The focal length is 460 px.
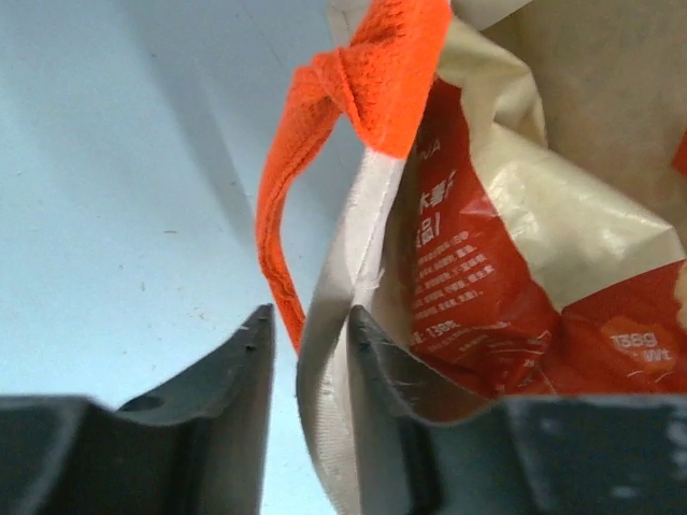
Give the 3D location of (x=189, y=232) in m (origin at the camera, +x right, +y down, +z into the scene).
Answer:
(-0.097, -0.016, 0.286)

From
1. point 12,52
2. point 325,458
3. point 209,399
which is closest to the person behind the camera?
point 209,399

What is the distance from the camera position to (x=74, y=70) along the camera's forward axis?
259mm

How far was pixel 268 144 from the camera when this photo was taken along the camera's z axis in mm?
299

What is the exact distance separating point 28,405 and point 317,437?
12.0 cm

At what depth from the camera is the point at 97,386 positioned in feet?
0.895

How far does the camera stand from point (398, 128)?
123 mm

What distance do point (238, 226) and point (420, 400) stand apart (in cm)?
23.8

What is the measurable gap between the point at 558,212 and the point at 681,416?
0.166 m

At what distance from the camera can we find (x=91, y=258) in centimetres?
26.8

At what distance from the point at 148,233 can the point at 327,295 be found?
7.36 inches

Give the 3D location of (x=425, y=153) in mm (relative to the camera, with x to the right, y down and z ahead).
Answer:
(36, -46, 208)

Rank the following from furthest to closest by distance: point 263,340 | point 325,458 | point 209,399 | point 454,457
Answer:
point 325,458
point 263,340
point 209,399
point 454,457

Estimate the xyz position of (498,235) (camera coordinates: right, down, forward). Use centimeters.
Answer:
(6.3, -0.9, 19.2)

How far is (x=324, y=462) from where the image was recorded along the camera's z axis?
146 millimetres

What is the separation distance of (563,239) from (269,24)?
22.3 centimetres

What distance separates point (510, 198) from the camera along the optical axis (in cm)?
18.9

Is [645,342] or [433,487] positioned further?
[645,342]

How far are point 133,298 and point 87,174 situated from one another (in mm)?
79

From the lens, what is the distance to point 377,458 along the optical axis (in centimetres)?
7.4

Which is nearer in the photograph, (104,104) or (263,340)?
(263,340)

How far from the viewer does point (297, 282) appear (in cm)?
30.9

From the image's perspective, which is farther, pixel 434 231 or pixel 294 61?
pixel 294 61
